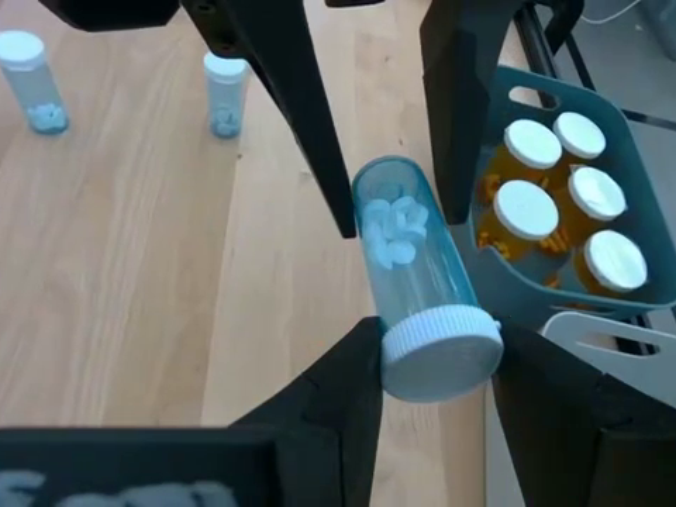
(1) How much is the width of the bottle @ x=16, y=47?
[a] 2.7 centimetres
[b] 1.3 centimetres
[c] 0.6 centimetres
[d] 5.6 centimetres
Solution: a
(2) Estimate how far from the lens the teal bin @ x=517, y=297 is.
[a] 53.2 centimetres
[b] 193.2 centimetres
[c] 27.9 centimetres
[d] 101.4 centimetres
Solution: c
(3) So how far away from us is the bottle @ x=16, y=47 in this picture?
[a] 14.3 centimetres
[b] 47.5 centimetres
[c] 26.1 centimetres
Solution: c
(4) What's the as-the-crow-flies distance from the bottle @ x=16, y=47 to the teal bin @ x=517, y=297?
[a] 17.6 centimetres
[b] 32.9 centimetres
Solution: b
